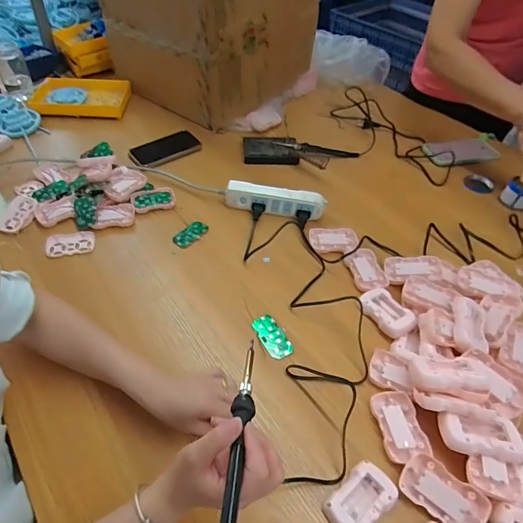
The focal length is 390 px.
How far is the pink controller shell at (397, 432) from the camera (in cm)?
51.1
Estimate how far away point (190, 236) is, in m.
0.755
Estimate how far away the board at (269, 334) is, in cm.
60.9
